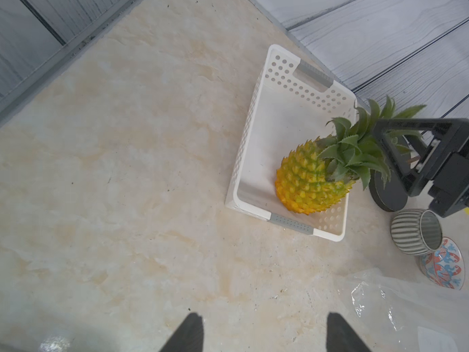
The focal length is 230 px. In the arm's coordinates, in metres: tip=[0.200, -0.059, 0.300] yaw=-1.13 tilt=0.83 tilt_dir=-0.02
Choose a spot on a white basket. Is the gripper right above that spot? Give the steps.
White basket: pixel (252, 116)
Spot straight below the gripper: (175, 273)
Offset right in the image ≈ 0.088 m
Offset up in the image ≈ 0.222 m
Image right, in the arm's axes = (cos(yaw), sin(yaw)) = (cos(-1.13), sin(-1.13)) = (0.427, -0.904)
Image up, in the arm's axes = (-sin(yaw), cos(yaw)) = (0.904, 0.427)
Move = offset right · image right + offset up · image up = 0.088 · (0.427, -0.904) + 0.222 · (0.904, 0.427) = (0.238, 0.015) m
New position = tip + move = (0.200, -0.059) + (0.238, 0.015) = (0.438, -0.044) m
Length of the move = √(0.238² + 0.015²) = 0.238 m
Lined up (within 0.02 m)? 0.238 ≥ 0.02, so no
